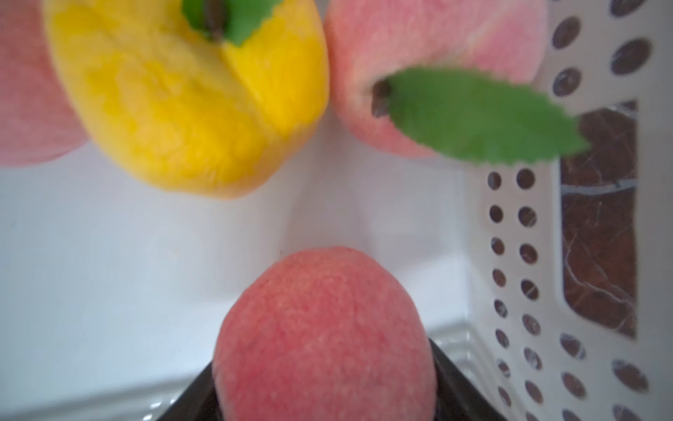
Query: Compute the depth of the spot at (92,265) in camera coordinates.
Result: Roughly 110mm from the viewpoint.
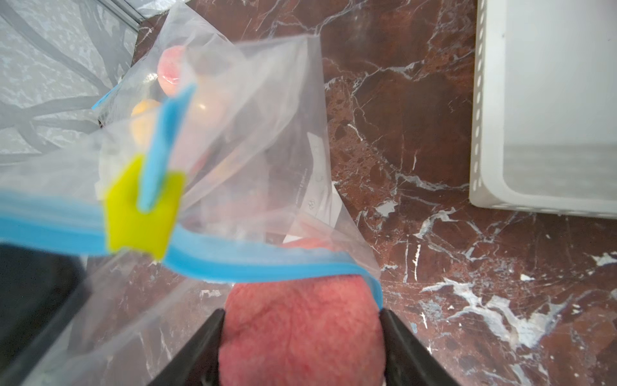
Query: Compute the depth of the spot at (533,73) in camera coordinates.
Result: Roughly 197mm from the viewpoint.
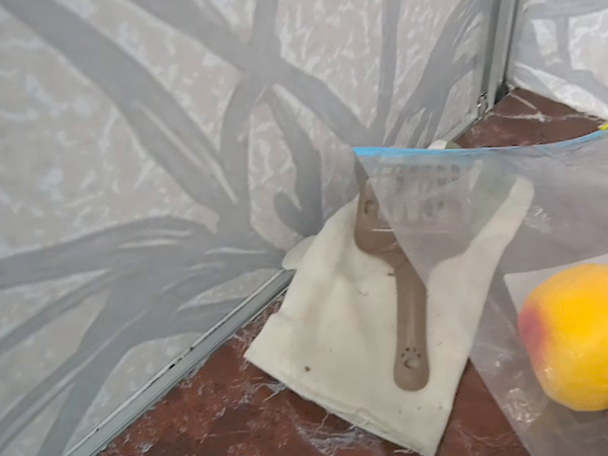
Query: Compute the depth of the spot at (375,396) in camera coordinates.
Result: Roughly 288mm from the viewpoint.
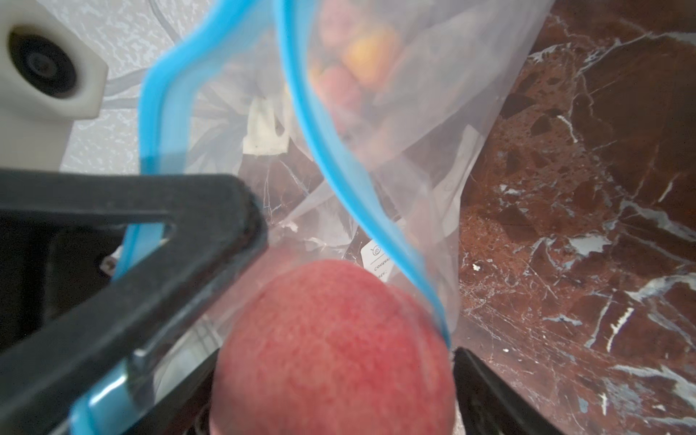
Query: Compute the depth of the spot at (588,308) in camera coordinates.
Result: Roughly 179mm from the viewpoint.
